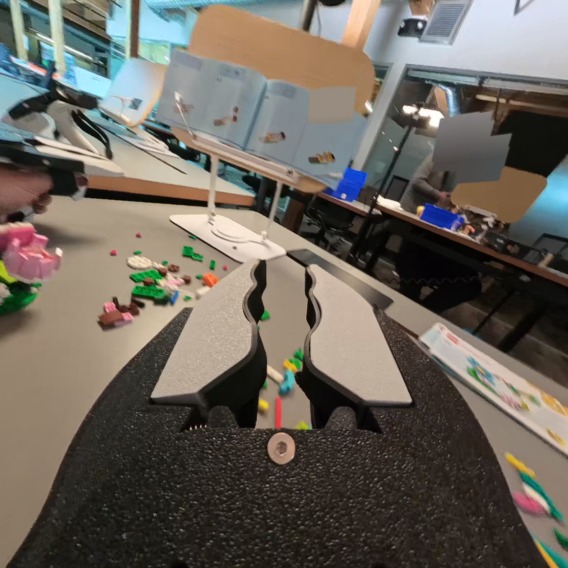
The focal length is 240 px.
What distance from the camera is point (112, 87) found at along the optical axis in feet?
3.005

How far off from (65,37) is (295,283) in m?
7.734

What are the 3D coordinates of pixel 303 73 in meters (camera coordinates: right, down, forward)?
(0.033, -0.365, 0.414)

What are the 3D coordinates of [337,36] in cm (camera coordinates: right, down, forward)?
(78.8, -367.0, 353.4)

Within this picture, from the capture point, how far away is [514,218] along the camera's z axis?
1.229 meters

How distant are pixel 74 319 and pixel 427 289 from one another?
2164mm

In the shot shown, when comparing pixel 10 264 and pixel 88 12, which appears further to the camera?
pixel 88 12

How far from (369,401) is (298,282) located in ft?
1.263

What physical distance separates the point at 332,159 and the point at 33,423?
18.64 inches

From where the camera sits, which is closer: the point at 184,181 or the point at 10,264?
the point at 10,264

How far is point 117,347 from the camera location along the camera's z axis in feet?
0.694

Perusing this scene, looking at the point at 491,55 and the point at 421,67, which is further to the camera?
the point at 421,67

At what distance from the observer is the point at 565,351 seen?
2766 millimetres

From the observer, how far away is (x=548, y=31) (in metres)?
2.368

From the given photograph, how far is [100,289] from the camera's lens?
26.4 cm

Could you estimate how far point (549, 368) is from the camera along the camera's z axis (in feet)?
7.406

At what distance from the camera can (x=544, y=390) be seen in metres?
0.396

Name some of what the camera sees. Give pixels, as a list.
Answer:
- black mat (337, 276)
